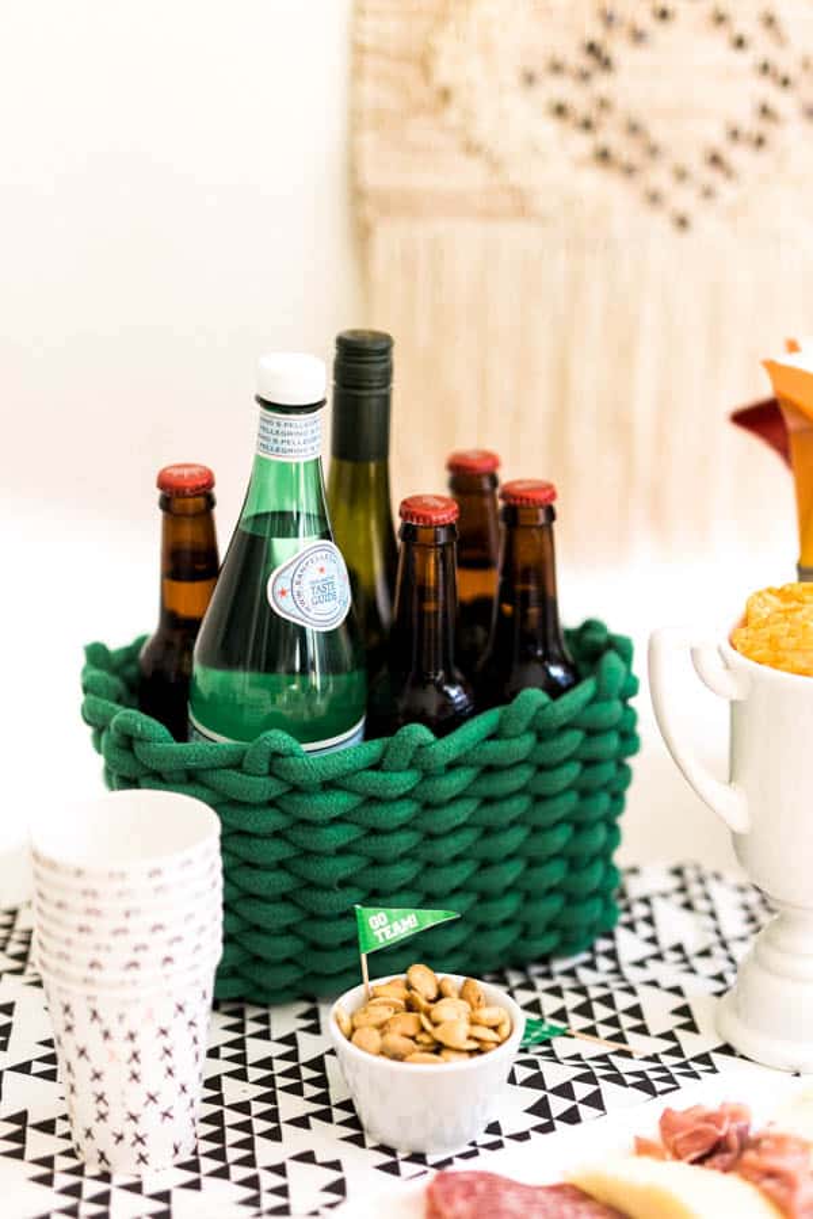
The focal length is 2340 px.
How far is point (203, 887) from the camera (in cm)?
100.2
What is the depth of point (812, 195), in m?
1.543
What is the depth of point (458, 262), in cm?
154.3
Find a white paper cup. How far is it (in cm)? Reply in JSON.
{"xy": [133, 1070], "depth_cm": 101.6}
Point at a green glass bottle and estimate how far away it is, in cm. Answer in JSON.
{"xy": [282, 589], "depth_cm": 111.1}
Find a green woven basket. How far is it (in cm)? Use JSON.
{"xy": [403, 824], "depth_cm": 112.2}
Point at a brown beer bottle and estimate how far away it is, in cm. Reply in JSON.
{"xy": [179, 593], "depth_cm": 117.3}
